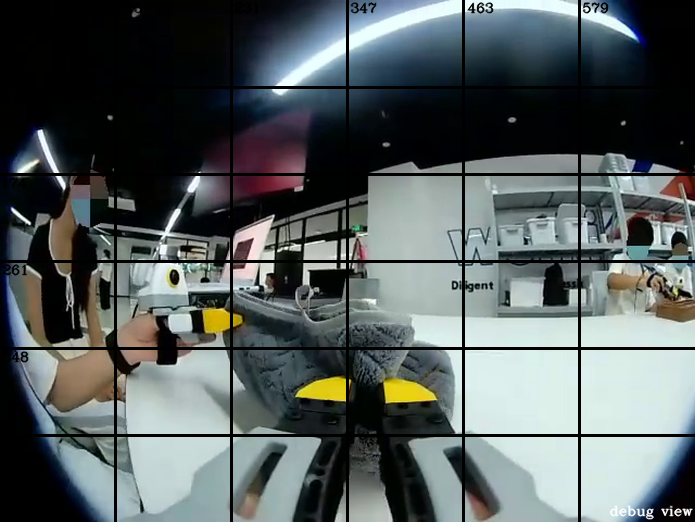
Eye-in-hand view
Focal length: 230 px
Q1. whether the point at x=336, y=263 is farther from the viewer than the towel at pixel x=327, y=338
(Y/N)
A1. Y.

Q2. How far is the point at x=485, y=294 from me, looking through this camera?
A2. 2.36 meters.

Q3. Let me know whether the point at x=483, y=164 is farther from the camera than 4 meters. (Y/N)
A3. N.

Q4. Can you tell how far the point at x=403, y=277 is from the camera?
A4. 2.88 meters.

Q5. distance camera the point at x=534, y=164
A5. 1.97 meters.

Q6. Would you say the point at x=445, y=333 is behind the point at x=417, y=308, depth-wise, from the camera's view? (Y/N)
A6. N.

